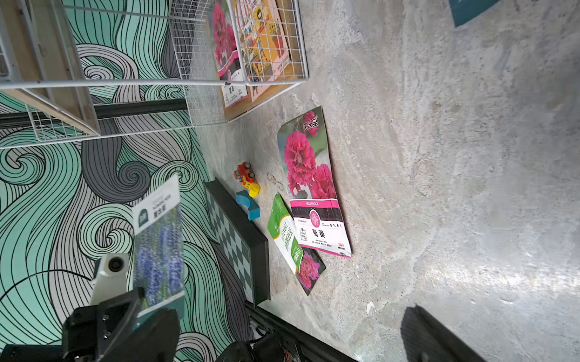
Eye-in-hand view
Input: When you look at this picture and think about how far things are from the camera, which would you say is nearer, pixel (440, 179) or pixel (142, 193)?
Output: pixel (440, 179)
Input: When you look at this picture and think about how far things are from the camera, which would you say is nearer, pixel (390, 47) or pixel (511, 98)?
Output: pixel (511, 98)
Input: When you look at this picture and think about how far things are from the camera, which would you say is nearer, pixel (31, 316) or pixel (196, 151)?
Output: pixel (31, 316)
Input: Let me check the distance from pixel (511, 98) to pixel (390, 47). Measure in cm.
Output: 8.9
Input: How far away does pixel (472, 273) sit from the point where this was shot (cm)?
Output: 18.0
